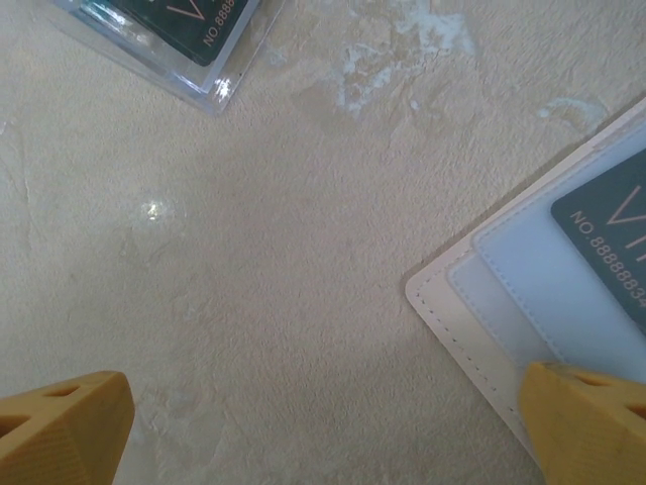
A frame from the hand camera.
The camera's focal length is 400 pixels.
Looking down from my wrist, is the black credit card at [602, 214] off to my left? Reply YES or NO.
Answer:
NO
Is it an upward or downward move in the gripper's image to point at the black VIP card at [196, 25]? Answer in a sentence.
Answer:
As shown by the wrist cam, the gripper reaches the black VIP card at [196, 25] in aim by moving up.
Compute the distance along the gripper's forward axis from the finger tips to the black credit card at [602, 214]. Answer in a sentence.
Answer:
Moving straight along its axis, the tool tip reaches the level of the black credit card at [602, 214] after 1.7 cm.
What distance along the pointing axis separates the jaws from the black VIP card at [196, 25]? Answer in a sentence.
Answer:
Along the gripper's pointing direction, the black VIP card at [196, 25] lies ahead of the fingertips by 6.6 cm.
Left or right of the gripper: the black VIP card at [196, 25]? Answer in a sentence.
Answer:
The side of the gripper that the black VIP card at [196, 25] is on is the left.
I want to point straight at the black credit card at [602, 214]. In my camera view, up or down? Answer in a sentence.
Answer:
To line up on the black credit card at [602, 214], the camera view shows the gripper should go up.
